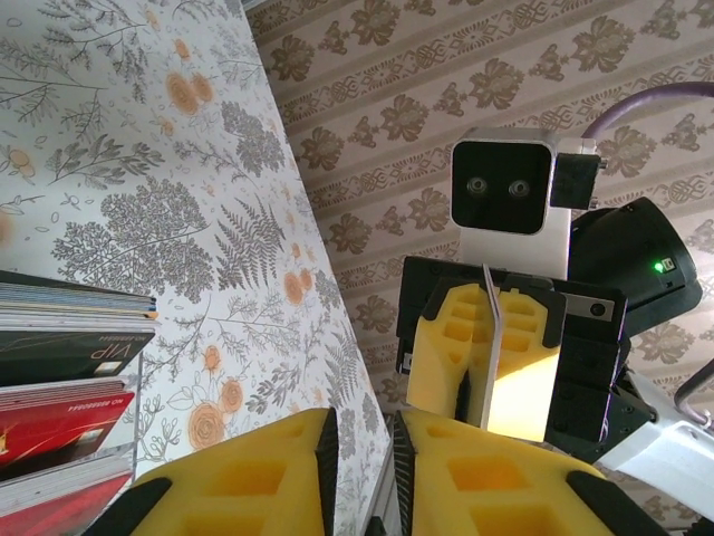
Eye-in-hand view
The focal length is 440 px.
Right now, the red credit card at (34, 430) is 0.164 m from the gripper tips.
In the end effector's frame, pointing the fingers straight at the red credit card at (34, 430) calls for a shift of 0.137 m left and 0.066 m down.
